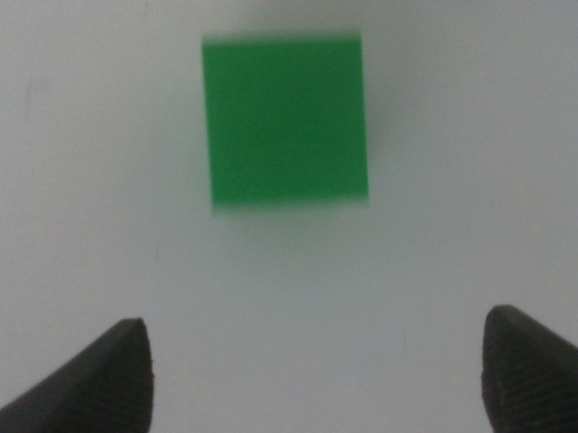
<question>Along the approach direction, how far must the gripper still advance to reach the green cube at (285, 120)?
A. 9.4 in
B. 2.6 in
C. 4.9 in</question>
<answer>B.</answer>
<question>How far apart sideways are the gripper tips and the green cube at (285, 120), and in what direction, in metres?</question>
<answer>0.010 m to the left</answer>
